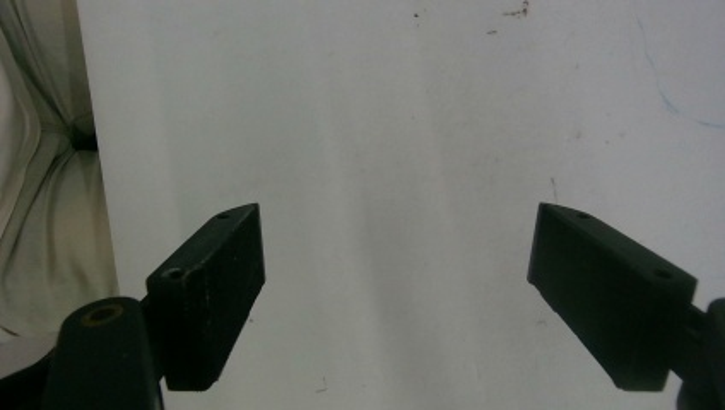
### Tell me the distance between point (229, 125) and point (524, 86). Give it in cm.
15.7 cm

### How much distance separates the camera from point (229, 125), in cm?
20.0 cm

### Please tell me the depth of point (134, 200) as seen from the camera. Give it in cm.
20.0 cm

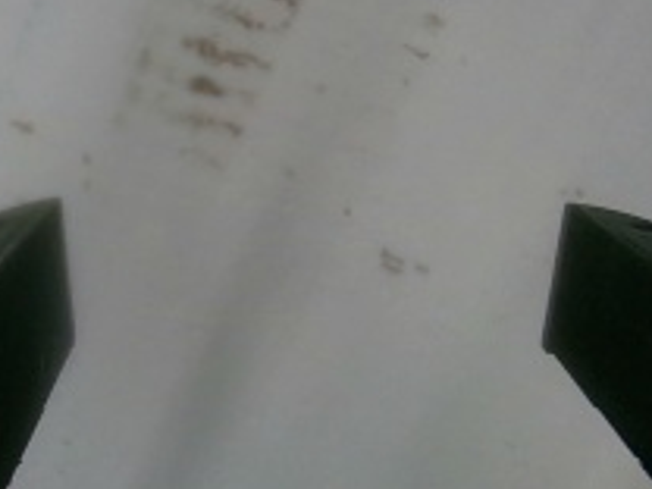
### Tell me the distance between point (227, 83) and point (186, 383). Give it in cm.
9.8 cm

### How much distance separates the camera from point (227, 83), in cm?
20.7 cm

### Please tell me the depth of point (136, 67) as seen from the camera. Give it in cm.
20.5 cm

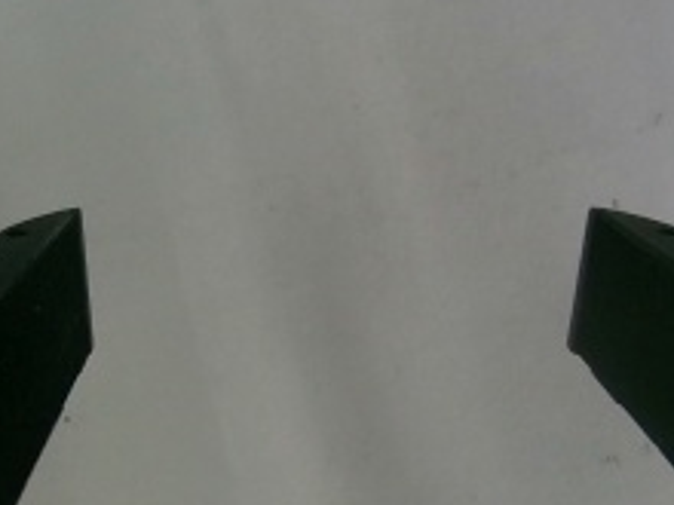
### Tell me the distance between point (29, 62) and point (605, 65). Give it in cm.
17.0 cm

### How much distance separates the camera from point (29, 62), in cm?
19.1 cm

### Please tell me the depth of point (605, 65) as seen from the camera. Give it in cm.
19.7 cm

